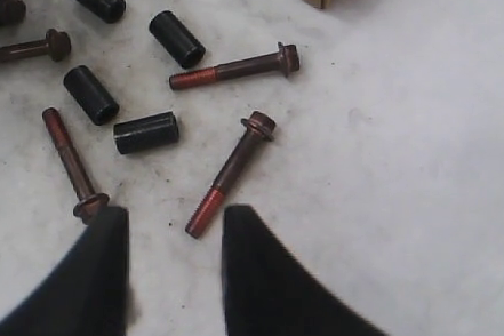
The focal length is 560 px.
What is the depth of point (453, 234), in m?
0.28
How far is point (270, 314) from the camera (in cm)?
7.7
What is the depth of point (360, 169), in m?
0.30
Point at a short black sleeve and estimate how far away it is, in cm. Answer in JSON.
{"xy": [145, 132], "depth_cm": 30.8}
